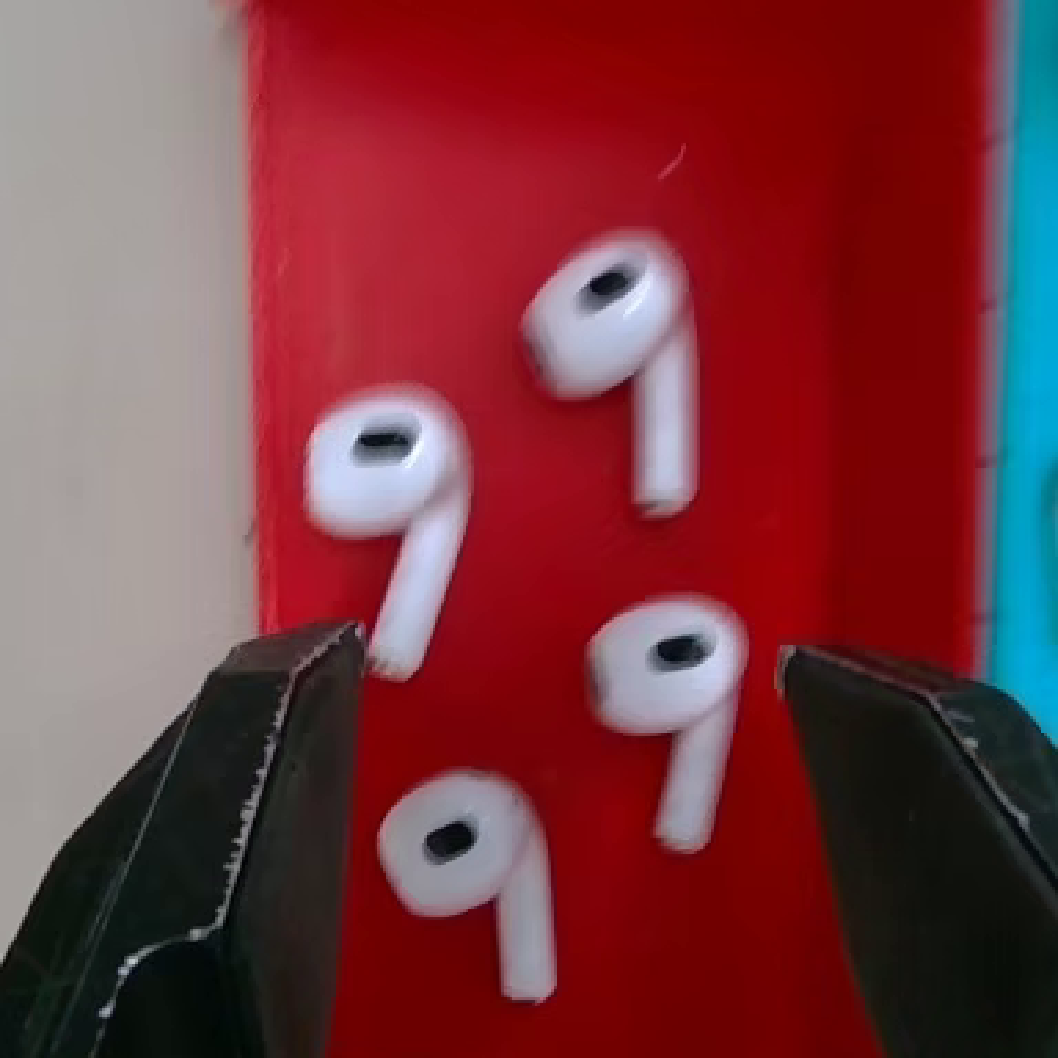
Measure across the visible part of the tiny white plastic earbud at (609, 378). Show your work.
True span ≈ 1.8 cm
Opposite edges: (553, 388), (694, 365)
Span in pixels = √((694 − 553)² + (388 − 365)²) = 143 px
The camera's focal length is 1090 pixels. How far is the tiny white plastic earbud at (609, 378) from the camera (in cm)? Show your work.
Depth = focal length × true span ÷ span in pixels = 1090 × 1.8 ÷ 143 = 13.7 cm
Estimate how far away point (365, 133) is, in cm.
12.8
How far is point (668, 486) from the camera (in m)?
0.134
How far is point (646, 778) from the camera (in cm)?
13.8
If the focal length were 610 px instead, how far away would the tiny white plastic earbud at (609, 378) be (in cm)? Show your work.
Depth = focal length × true span ÷ span in pixels = 610 × 1.8 ÷ 143 = 7.7 cm
